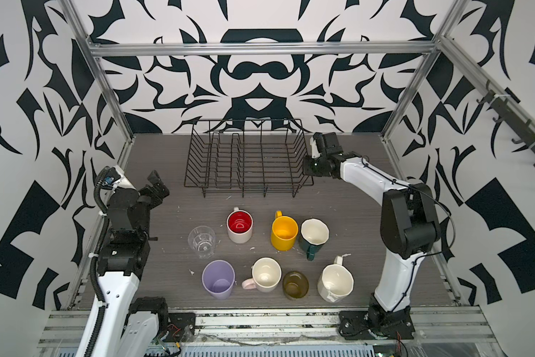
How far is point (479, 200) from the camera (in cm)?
80.7
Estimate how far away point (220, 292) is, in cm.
70.3
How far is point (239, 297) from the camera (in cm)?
80.7
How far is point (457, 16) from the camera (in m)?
0.862
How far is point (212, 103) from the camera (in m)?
1.157
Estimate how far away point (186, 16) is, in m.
0.883
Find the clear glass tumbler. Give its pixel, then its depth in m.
(201, 240), 0.910 m
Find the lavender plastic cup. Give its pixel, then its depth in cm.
(218, 278), 83.6 cm
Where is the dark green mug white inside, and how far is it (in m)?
(315, 231), 0.854 m
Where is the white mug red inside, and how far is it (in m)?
(239, 223), 0.937 m
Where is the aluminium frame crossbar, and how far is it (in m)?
(93, 49), 0.948 m
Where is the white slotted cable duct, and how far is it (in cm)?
(290, 355), 71.6 cm
